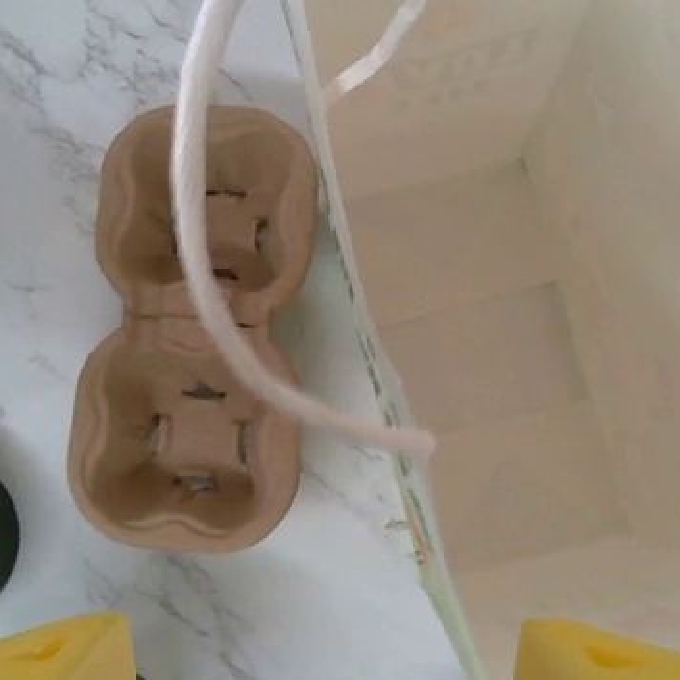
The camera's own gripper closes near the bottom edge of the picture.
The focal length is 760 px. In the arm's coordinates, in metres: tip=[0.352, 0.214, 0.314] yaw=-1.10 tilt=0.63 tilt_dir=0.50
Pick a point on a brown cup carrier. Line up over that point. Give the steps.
Brown cup carrier: at (181, 463)
Going straight down, the gripper lands at: (340, 544)
Offset right in the image ≈ -0.081 m
Offset up in the image ≈ 0.040 m
Image right, in the arm's axes = (cos(yaw), sin(yaw)) = (cos(-1.10), sin(-1.10)) = (0.454, -0.891)
Image up, in the arm's axes = (-sin(yaw), cos(yaw)) = (0.891, 0.454)
Move = offset right · image right + offset up · image up = -0.081 · (0.454, -0.891) + 0.040 · (0.891, 0.454) = (-0.001, 0.090) m
Goal = tip + move = (0.352, 0.214) + (-0.001, 0.090) = (0.351, 0.304) m
Distance to move = √((-0.001)² + 0.090²) = 0.090 m
Lined up to begin with (within 0.02 m)? 0.090 ≥ 0.02, so no
